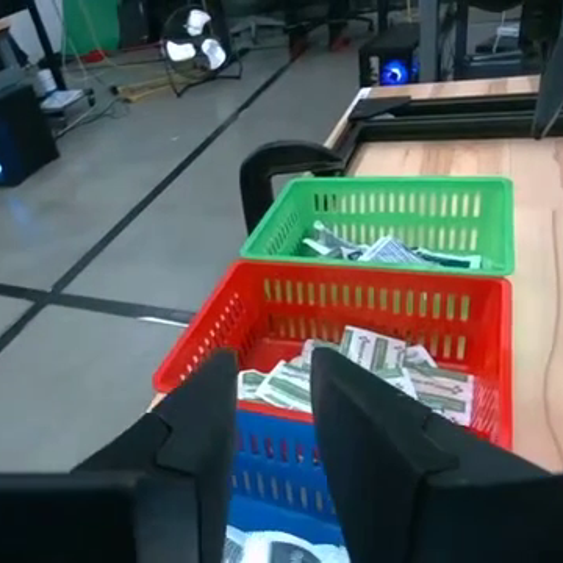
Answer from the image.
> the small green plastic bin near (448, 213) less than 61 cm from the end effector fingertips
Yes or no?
Yes
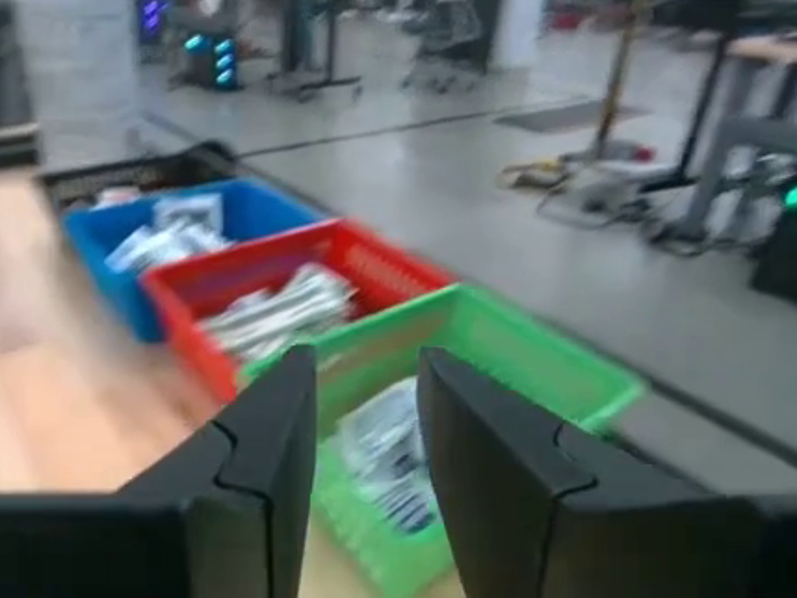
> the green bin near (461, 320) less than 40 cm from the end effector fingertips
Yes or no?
Yes
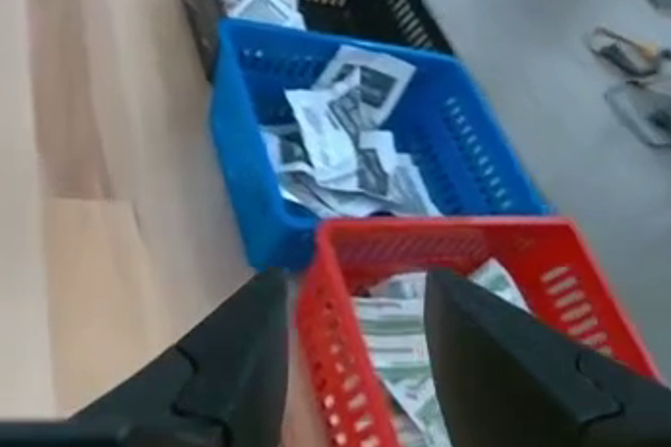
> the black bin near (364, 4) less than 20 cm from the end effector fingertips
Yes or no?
No
